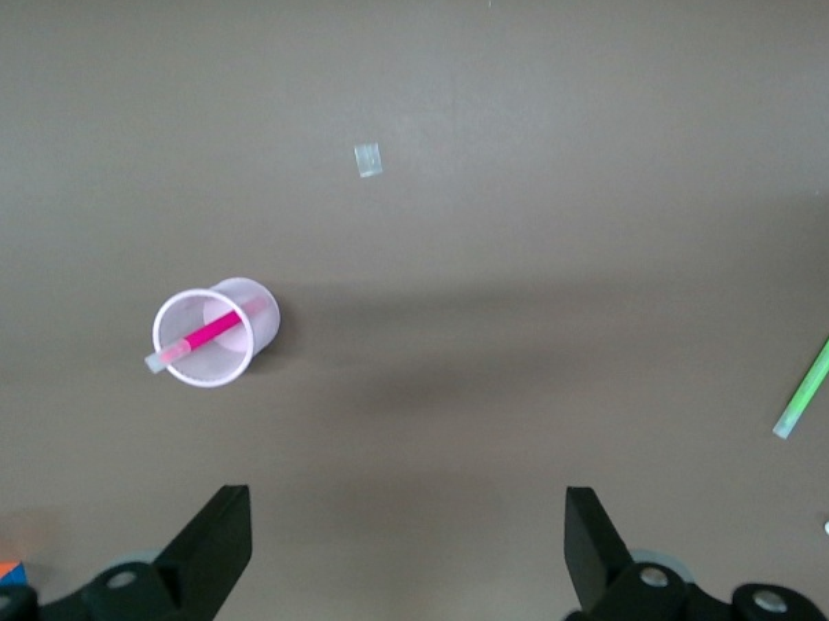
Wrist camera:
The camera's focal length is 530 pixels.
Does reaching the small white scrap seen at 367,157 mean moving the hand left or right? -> left
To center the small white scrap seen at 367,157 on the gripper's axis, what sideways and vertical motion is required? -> 67 mm to the left, 170 mm up
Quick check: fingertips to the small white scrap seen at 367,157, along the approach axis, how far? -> 388 mm
